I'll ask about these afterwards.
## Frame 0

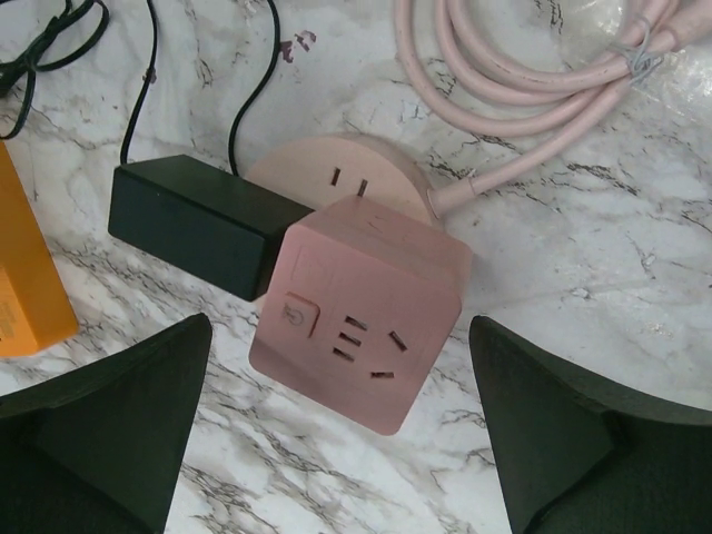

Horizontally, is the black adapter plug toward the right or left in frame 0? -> left
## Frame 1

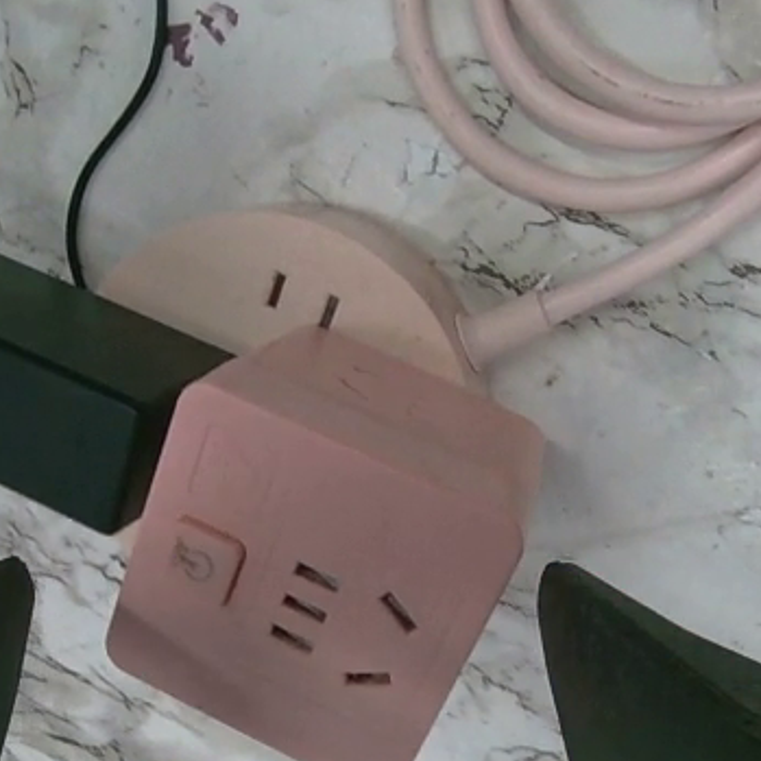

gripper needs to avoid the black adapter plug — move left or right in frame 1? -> right
